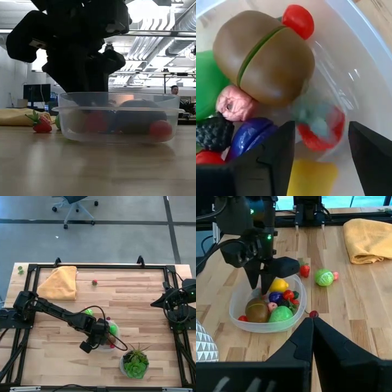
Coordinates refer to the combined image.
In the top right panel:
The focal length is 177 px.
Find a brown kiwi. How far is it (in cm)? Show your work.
Location: (264, 57)
Opposite edges: (222, 26), (303, 86)
Span in the image = sqrt((303 - 222)^2 + (86 - 26)^2) = 101 px
Real span ≈ 6.0 cm
Depth = focal length * real span / span in the image = 177 * 6.0 / 101 = 10.5 cm
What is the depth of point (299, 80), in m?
0.107
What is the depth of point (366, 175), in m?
0.083
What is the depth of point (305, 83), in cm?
11.1
